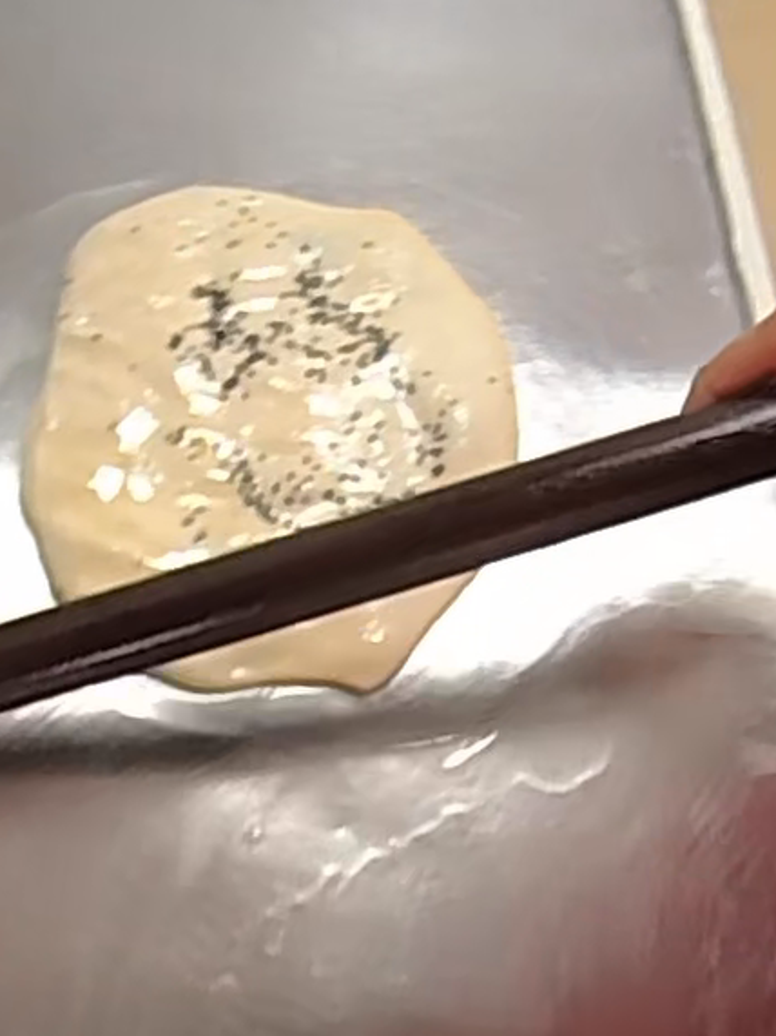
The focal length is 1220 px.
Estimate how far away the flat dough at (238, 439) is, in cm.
58.6
